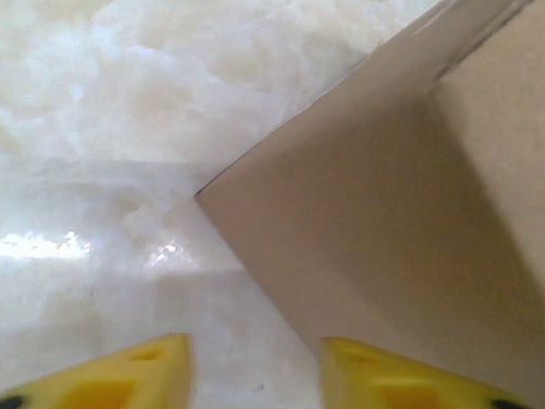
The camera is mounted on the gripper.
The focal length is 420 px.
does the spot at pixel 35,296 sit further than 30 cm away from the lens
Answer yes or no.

no

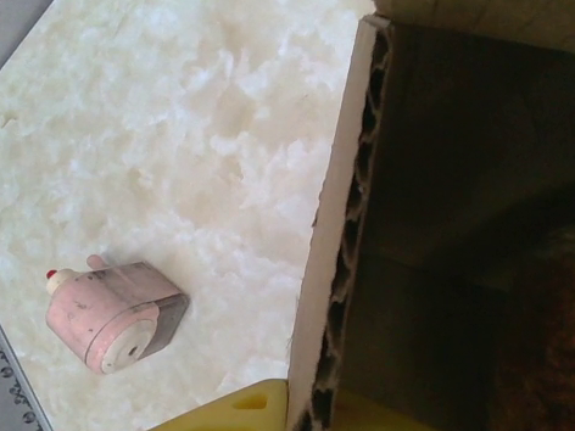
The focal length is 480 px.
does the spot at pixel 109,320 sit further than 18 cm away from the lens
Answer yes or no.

yes

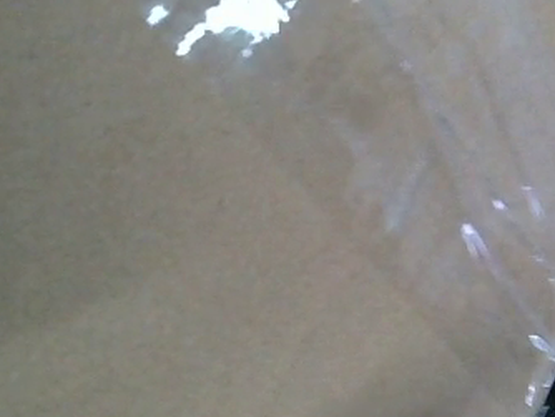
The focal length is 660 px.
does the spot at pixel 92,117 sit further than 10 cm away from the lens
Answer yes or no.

no

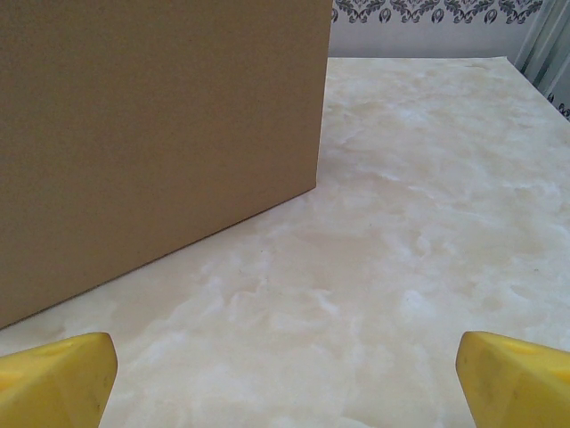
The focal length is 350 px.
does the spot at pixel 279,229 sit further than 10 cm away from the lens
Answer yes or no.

yes

